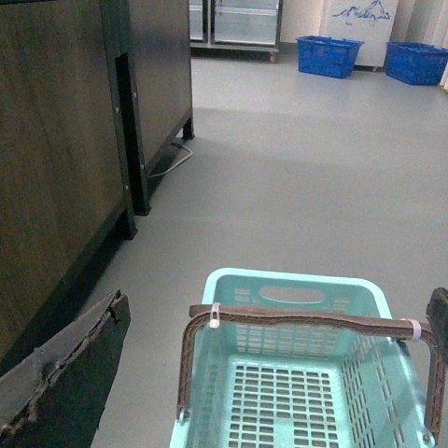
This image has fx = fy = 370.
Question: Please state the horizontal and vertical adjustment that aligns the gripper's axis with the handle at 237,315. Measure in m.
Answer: left 0.011; down 0.208

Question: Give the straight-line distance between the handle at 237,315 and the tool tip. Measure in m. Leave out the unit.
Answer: 0.300

